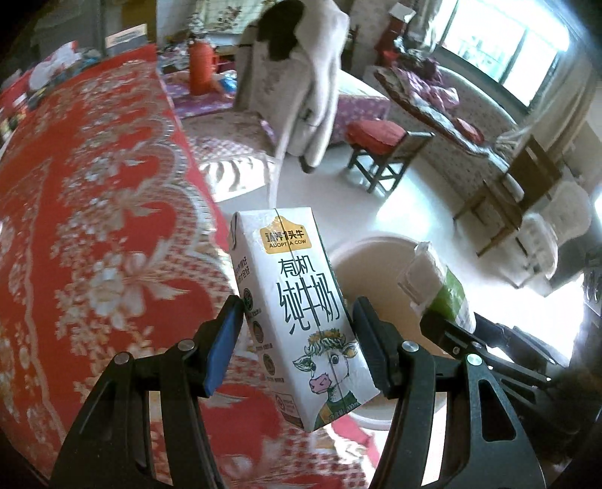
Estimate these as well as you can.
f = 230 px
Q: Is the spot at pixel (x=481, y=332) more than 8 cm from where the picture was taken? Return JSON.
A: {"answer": true}
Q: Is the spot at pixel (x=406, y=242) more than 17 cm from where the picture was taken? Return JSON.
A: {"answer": true}
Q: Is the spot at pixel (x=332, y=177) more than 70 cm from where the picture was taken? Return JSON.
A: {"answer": true}
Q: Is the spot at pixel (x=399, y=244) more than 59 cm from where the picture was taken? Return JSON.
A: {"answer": false}
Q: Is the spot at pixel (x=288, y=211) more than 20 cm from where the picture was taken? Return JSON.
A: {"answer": false}
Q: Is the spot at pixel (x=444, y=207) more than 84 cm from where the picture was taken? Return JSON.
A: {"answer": true}
